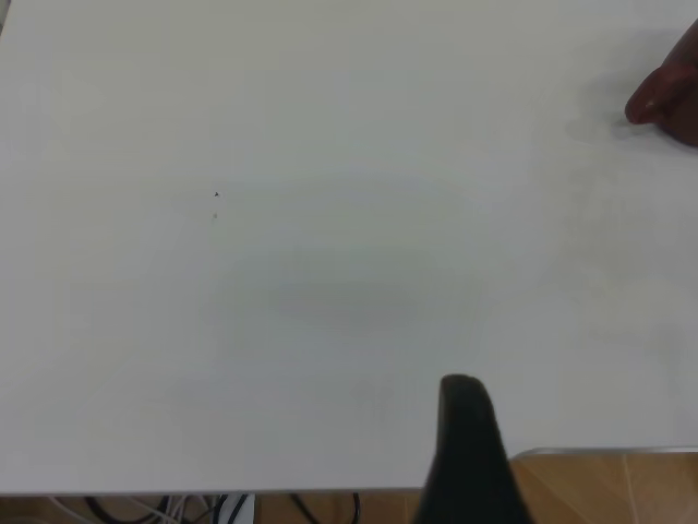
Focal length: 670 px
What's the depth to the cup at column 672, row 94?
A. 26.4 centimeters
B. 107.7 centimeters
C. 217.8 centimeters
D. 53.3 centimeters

D

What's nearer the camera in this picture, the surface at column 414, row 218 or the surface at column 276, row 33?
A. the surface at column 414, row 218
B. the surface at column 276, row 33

A

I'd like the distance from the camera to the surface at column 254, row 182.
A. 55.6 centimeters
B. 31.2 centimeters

A

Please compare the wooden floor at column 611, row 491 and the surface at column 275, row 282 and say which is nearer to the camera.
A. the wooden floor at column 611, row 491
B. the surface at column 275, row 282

B

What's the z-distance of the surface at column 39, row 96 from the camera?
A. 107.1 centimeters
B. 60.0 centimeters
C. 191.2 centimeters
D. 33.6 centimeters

B

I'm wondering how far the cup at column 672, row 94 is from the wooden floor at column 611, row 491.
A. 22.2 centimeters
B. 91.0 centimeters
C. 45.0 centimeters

B

